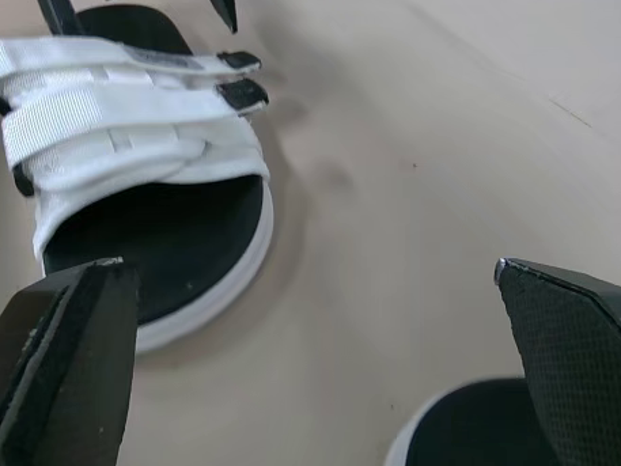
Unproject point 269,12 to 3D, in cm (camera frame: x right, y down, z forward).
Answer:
(-3.0, -16.1, 38.0)

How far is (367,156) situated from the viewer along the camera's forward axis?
0.271m

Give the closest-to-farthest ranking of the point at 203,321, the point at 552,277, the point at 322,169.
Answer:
the point at 552,277 → the point at 203,321 → the point at 322,169

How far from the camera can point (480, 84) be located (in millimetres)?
317

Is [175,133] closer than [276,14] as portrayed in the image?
Yes

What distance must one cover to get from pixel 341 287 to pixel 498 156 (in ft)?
0.376

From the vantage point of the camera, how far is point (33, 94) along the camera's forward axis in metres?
0.206

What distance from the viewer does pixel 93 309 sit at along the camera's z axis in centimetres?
7.0

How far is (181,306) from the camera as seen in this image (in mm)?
192

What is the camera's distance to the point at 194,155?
220 mm

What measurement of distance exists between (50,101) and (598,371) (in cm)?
20.2

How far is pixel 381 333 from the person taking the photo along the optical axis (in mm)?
199

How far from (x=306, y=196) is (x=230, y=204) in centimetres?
4.4

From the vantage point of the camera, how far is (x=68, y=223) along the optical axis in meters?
0.210

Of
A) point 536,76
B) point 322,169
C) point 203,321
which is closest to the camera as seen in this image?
point 203,321

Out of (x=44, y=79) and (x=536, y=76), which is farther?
(x=536, y=76)

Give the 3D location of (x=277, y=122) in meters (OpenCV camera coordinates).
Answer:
(-0.019, -0.061, 0.292)

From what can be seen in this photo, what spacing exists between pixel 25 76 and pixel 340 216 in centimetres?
14.8

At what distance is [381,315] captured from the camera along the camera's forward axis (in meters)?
0.205

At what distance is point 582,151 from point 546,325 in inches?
8.51

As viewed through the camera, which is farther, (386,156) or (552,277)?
(386,156)

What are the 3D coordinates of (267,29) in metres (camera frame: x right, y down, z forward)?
(-0.031, -0.142, 0.365)

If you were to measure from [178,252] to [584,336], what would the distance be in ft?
0.511
